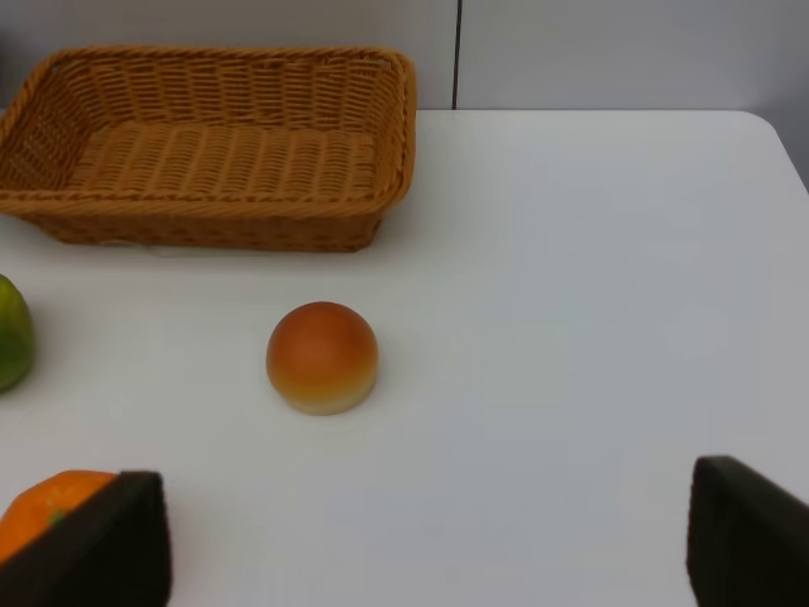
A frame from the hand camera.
How far away from the fingertips is the peach, in m? Just the number.

0.287

